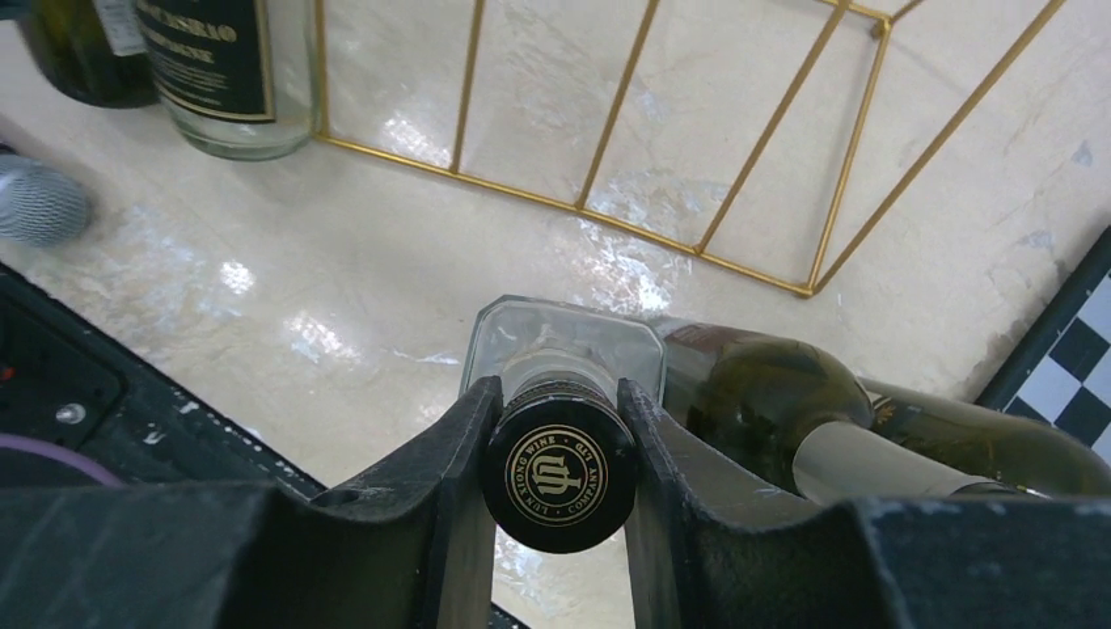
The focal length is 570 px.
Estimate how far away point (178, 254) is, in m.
0.375
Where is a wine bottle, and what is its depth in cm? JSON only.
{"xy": [1008, 448], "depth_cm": 22.0}
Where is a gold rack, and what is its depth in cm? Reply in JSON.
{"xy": [803, 288], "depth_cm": 40.1}
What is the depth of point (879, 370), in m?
0.414
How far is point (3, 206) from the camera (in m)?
0.321
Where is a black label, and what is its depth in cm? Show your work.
Location: (206, 36)
Endpoints: (151, 61), (270, 61)
Span in the image = 270 - 151 = 119 px
True span ≈ 5.9 cm
Depth = focal length * true span / span in the image = 570 * 5.9 / 119 = 28.3 cm
